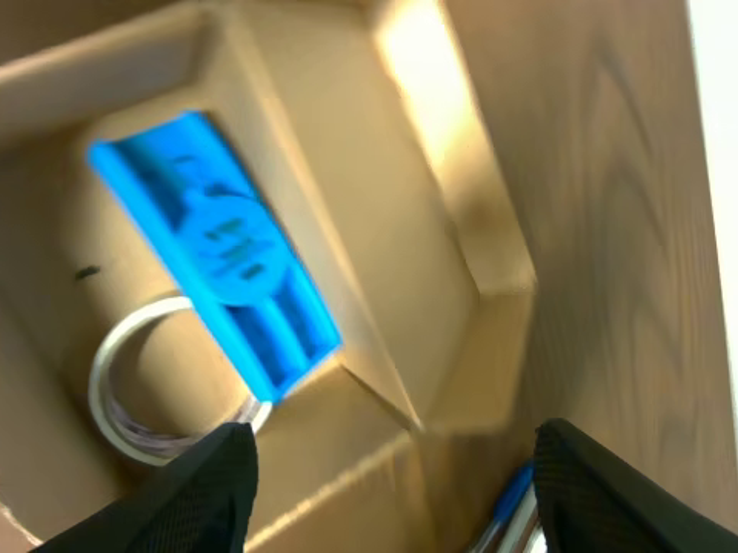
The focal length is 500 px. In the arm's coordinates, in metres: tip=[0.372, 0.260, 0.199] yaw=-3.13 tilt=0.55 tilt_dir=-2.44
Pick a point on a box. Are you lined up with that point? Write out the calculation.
Box: pixel (380, 183)
Spot straight below the gripper: (249, 321)
Gap right in the picture ≈ 0.066 m
Gap up in the picture ≈ 0.067 m
Picture right, in the arm's axes = (cos(yaw), sin(yaw)) = (cos(-3.13), sin(-3.13)) = (-1.000, -0.012)
Picture up, in the arm's axes = (-sin(yaw), cos(yaw)) = (0.012, -1.000)
Move = gap right × picture right + gap up × picture up = 0.066 × (-1.000, -0.012) + 0.067 × (0.012, -1.000) = (-0.065, -0.068) m
Target = tip + move = (0.372, 0.260) + (-0.065, -0.068) = (0.307, 0.192) m
Length of the move = √((-0.065)² + (-0.068)²) = 0.094 m
Lined up (within 0.02 m)? 0.094 ≥ 0.02, so no
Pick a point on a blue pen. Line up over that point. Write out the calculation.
Blue pen: pixel (509, 500)
Spot straight below the gripper: (249, 321)
Gap right in the picture ≈ 0.195 m
Gap up in the picture ≈ -0.159 m
Picture right, in the arm's axes = (cos(yaw), sin(yaw)) = (cos(-3.13), sin(-3.13)) = (-1.000, -0.012)
Picture up, in the arm's axes = (-sin(yaw), cos(yaw)) = (0.012, -1.000)
Move = gap right × picture right + gap up × picture up = 0.195 × (-1.000, -0.012) + (-0.159) × (0.012, -1.000) = (-0.197, 0.157) m
Target = tip + move = (0.372, 0.260) + (-0.197, 0.157) = (0.175, 0.417) m
Length of the move = √((-0.197)² + 0.157²) = 0.252 m
Lined up before moving (within 0.02 m)? 0.252 ≥ 0.02, so no
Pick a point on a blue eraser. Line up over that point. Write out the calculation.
Blue eraser: pixel (171, 171)
Spot straight below the gripper: (249, 321)
Gap right in the picture ≈ -0.032 m
Gap up in the picture ≈ 0.071 m
Picture right, in the arm's axes = (cos(yaw), sin(yaw)) = (cos(-3.13), sin(-3.13)) = (-1.000, -0.012)
Picture up, in the arm's axes = (-sin(yaw), cos(yaw)) = (0.012, -1.000)
Move = gap right × picture right + gap up × picture up = -0.032 × (-1.000, -0.012) + 0.071 × (0.012, -1.000) = (0.033, -0.071) m
Target = tip + move = (0.372, 0.260) + (0.033, -0.071) = (0.405, 0.189) m
Length of the move = √(0.033² + (-0.071)²) = 0.078 m
Lined up before moving (within 0.02 m)? 0.078 ≥ 0.02, so no
